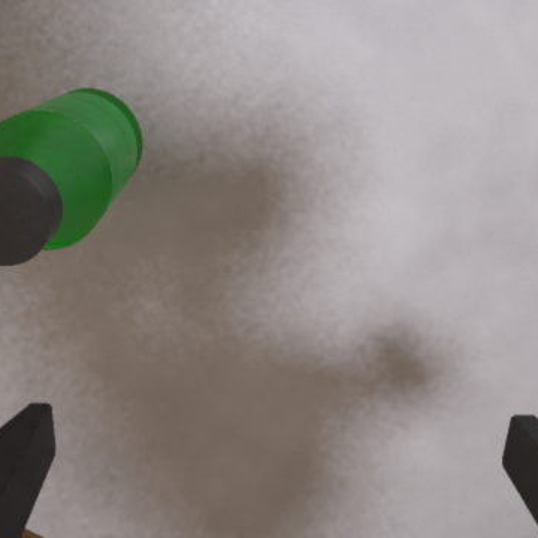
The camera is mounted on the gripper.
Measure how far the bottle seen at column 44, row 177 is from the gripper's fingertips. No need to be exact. Approximately 0.10 metres.
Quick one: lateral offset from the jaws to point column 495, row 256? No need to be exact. Just about 0.12 metres to the right.
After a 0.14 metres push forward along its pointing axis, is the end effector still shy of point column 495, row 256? Yep
